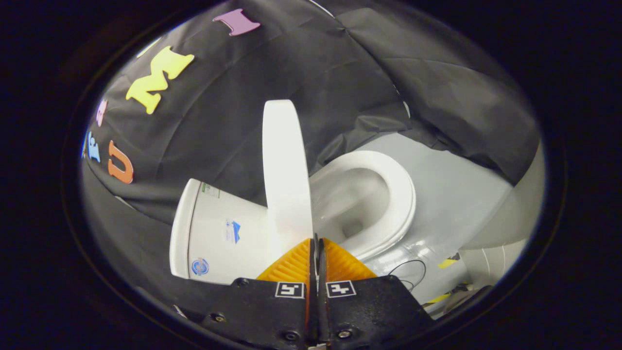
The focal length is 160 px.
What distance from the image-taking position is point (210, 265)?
0.245 metres

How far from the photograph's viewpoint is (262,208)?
55.8 centimetres

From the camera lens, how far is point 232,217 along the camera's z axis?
0.426 m

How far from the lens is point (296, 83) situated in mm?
719

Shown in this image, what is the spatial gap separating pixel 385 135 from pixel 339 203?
2.483 ft

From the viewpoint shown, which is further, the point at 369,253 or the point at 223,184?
the point at 223,184

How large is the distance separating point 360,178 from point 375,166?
3.53 inches

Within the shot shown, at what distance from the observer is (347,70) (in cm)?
66.1

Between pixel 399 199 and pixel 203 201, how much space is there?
0.530m

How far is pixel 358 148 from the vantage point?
106.7 centimetres

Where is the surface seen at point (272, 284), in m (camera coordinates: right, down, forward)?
(-0.023, 0.065, 0.061)

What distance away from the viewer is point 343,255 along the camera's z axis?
103 mm

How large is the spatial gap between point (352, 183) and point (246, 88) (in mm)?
731

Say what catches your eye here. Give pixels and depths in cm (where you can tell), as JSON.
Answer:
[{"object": "pale grey floor", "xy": [452, 180]}, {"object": "thin dark cable", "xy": [425, 268]}, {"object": "white tank", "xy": [214, 234], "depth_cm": 32.8}, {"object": "toilet lid", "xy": [285, 169]}, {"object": "open bowl", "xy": [354, 204], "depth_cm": 56.3}, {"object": "seat ring", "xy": [401, 194]}]

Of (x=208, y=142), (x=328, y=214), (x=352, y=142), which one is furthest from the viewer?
(x=352, y=142)

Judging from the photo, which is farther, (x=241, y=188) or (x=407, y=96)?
(x=241, y=188)

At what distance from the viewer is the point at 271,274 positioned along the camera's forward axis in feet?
0.255

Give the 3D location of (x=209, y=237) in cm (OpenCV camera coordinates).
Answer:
(-27.6, 18.1, 30.6)
